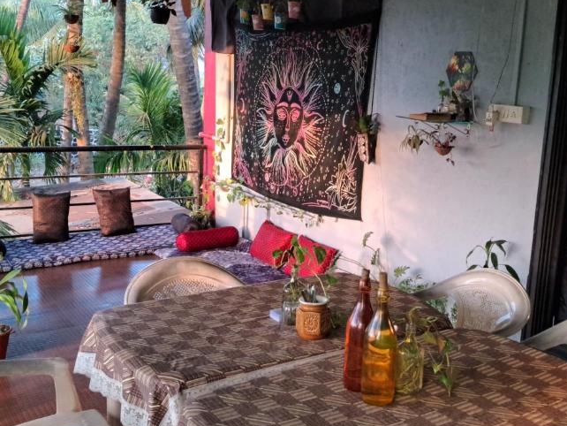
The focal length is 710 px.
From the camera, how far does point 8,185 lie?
7741mm

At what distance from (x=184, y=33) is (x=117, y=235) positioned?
3306mm

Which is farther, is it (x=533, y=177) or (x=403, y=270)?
(x=403, y=270)

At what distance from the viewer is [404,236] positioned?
460cm

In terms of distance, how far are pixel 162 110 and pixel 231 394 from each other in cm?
884

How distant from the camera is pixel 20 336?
182 inches

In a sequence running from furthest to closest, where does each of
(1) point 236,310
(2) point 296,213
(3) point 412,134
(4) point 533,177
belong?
1. (2) point 296,213
2. (3) point 412,134
3. (4) point 533,177
4. (1) point 236,310

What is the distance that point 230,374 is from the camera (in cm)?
211

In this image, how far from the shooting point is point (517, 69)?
371cm

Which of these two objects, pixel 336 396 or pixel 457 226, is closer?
pixel 336 396

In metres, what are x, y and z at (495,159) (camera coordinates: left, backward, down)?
(-1.18, -3.88, -0.30)

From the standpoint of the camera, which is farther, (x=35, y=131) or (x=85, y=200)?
(x=85, y=200)

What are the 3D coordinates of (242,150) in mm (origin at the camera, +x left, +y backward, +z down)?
(370, -6487, -565)

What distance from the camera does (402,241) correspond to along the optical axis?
15.2ft

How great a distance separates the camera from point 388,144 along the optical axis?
15.5 feet

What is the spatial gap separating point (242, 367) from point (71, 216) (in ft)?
24.7

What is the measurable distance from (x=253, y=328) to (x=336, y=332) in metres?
0.29

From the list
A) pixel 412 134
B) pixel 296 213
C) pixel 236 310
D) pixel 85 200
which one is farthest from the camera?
pixel 85 200

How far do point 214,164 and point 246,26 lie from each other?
1.54 m

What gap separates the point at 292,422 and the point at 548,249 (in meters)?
2.28

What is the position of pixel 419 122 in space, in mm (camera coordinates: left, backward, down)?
(-851, -4415, -568)

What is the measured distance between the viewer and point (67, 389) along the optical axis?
2451mm

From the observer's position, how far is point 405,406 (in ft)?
6.30
